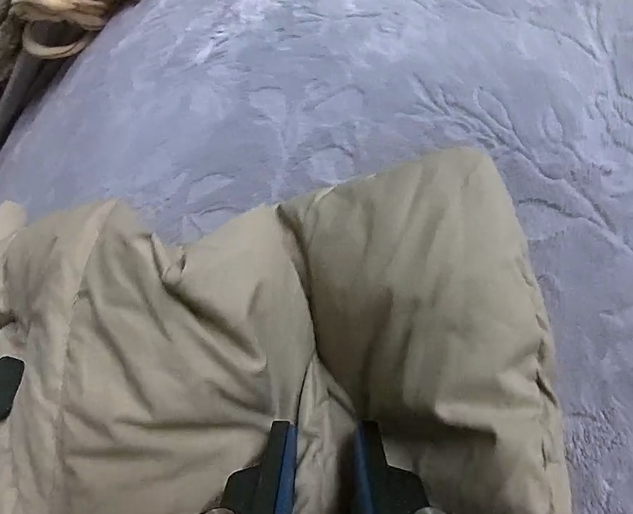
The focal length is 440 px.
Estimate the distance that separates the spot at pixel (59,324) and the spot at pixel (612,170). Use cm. 20.5 cm.
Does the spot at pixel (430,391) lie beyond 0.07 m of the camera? Yes.
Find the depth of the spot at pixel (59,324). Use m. 0.119 m.
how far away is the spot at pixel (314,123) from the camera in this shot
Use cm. 23.1 cm.
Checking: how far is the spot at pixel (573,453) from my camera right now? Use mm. 119 mm.
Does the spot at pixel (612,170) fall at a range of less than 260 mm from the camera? Yes.
